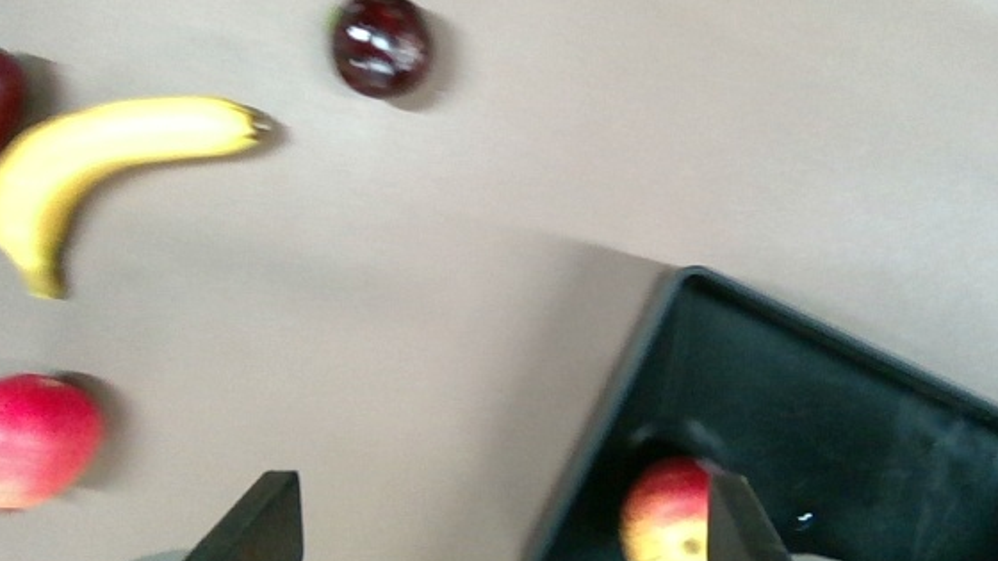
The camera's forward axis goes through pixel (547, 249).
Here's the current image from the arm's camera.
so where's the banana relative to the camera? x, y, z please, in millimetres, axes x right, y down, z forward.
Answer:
(-294, -53, 409)
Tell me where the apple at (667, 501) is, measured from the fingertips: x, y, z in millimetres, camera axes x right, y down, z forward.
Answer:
(76, 75, 213)
